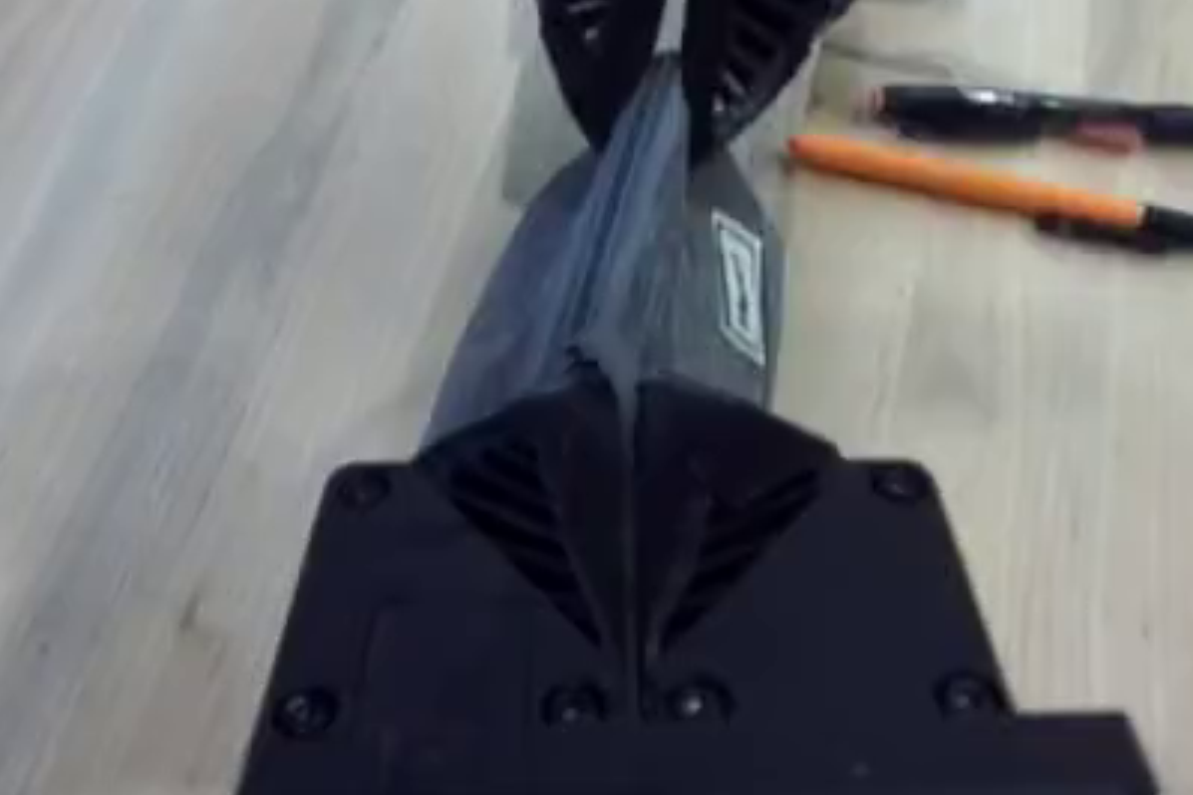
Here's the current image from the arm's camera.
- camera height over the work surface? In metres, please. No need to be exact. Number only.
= 0.29
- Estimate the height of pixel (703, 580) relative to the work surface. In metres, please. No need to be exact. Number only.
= 0.19
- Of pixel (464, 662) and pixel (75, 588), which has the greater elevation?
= pixel (464, 662)
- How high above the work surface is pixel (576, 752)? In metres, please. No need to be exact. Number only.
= 0.20
